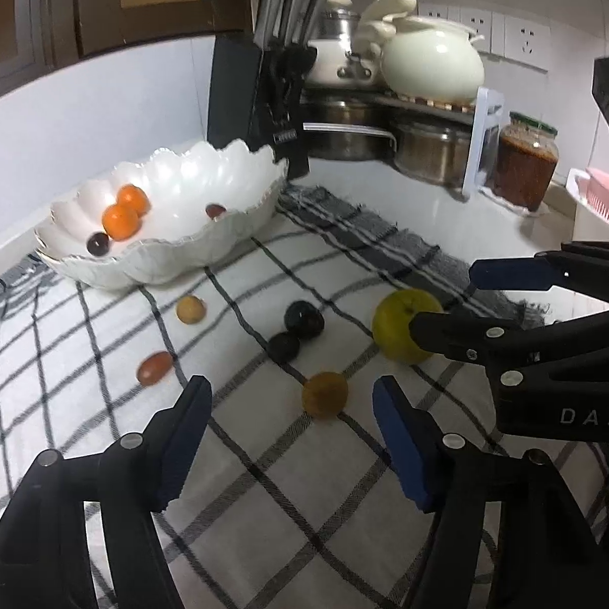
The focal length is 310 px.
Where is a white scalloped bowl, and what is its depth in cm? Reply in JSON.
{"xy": [154, 252], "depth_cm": 20.1}
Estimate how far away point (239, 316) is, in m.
0.236
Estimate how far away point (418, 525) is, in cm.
11.9
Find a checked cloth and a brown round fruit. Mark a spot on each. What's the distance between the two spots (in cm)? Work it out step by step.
Checked cloth: at (291, 514), depth ~ 13.1 cm
Brown round fruit: at (324, 396), depth ~ 16.2 cm
Gap across the image ~ 6.0 cm
Depth gap = 16.2 - 13.1 = 3.1 cm
Total distance = sqrt(gap across the image**2 + depth gap**2) = sqrt(6.0**2 + 3.1**2) = 6.8 cm
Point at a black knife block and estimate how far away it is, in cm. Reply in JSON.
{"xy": [254, 98], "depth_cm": 32.5}
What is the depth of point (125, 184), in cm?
36.8
